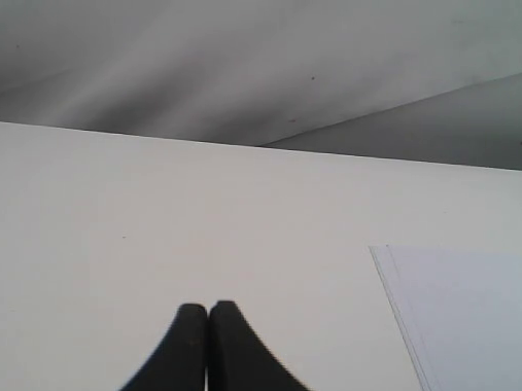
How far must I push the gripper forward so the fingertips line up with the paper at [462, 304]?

That'd be 10.7 inches.

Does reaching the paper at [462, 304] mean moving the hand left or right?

Right.

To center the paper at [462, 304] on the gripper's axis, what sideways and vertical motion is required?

Go 8.4 inches right and 5.5 inches down.

